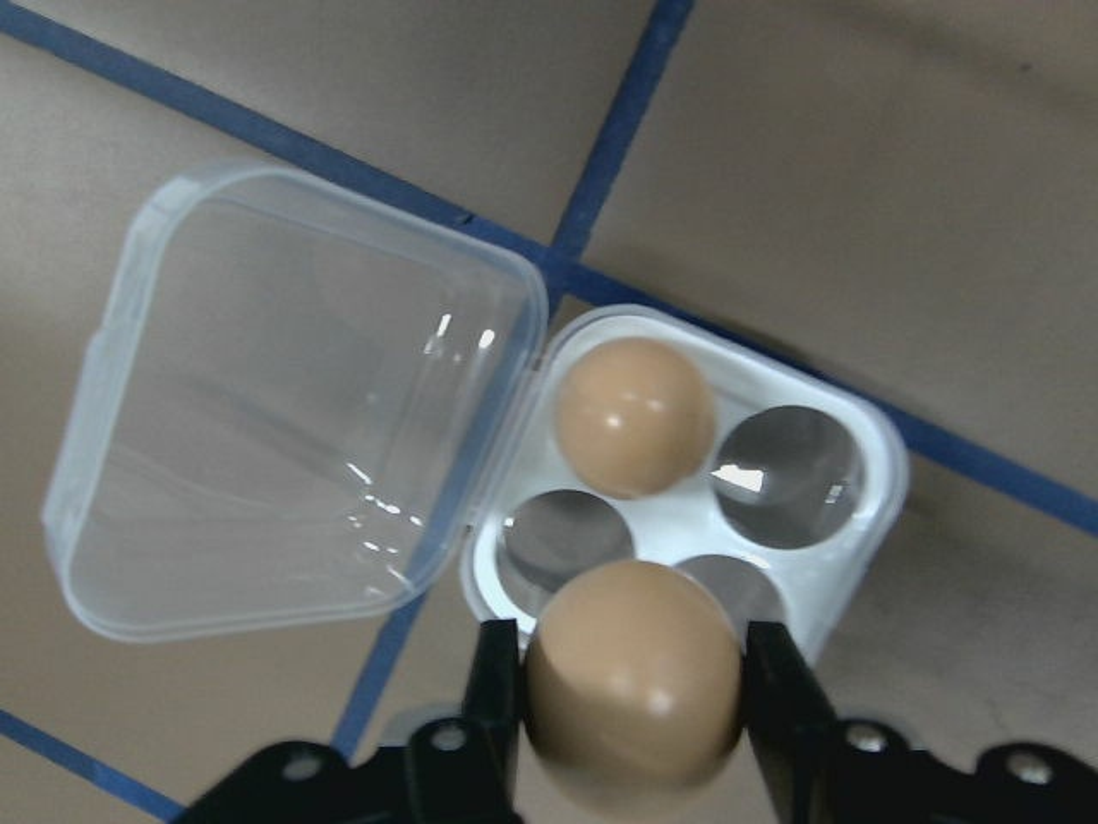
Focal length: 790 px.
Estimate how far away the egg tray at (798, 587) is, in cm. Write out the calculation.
Physical size ≈ 11.6 cm
Edges: (505, 438), (857, 584)
Size in the image = √((857 − 505)² + (584 − 438)²) = 381 px
Distance from the camera = focal length × physical size / size in the image = 790 × 11.6 / 381 = 24.1 cm
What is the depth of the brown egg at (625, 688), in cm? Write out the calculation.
Physical size ≈ 3.7 cm
Edges: (527, 688), (740, 688)
Size in the image = 740 − 527 = 213 px
Distance from the camera = focal length × physical size / size in the image = 790 × 3.7 / 213 = 13.7 cm
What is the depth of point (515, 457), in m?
0.241
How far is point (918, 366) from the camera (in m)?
0.250
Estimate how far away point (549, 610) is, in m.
0.147
